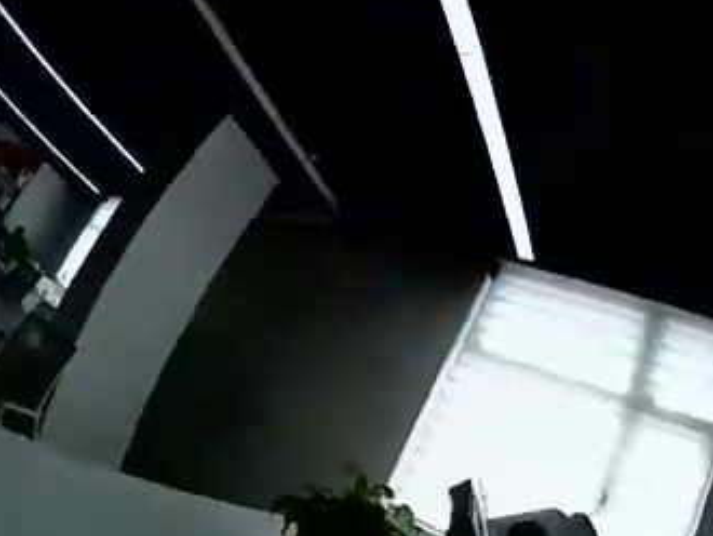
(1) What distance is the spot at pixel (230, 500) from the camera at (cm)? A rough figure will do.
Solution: ~287 cm
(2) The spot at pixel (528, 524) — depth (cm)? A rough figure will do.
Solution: ~23 cm
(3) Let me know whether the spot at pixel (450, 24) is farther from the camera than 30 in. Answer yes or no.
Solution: yes
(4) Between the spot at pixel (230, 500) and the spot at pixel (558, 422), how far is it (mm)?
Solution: ~2303 mm
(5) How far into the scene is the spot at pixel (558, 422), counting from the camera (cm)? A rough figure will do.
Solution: ~229 cm
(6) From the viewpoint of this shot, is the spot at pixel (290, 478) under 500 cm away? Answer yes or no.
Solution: yes
